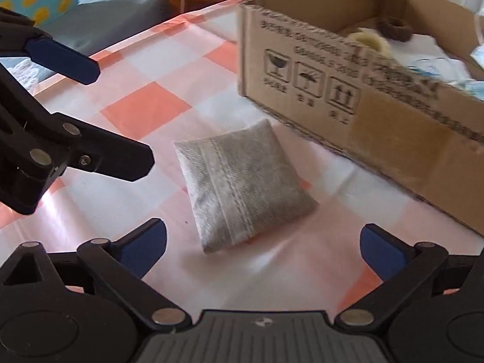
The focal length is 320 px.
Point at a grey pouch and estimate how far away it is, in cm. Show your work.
Location: (242, 181)
Opposite edges: (190, 198), (295, 170)
Size in pixels = sqrt((295 - 190)^2 + (198 - 170)^2) = 109 px
Real size: about 6.2 cm
Depth = focal length * real size / size in pixels = 320 * 6.2 / 109 = 18.2 cm
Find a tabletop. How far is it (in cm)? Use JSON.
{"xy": [172, 109], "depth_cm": 23.8}
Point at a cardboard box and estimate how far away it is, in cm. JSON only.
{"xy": [424, 130], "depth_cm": 15.6}
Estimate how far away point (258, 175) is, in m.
0.176
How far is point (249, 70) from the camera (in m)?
0.224
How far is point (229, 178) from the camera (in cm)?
17.4
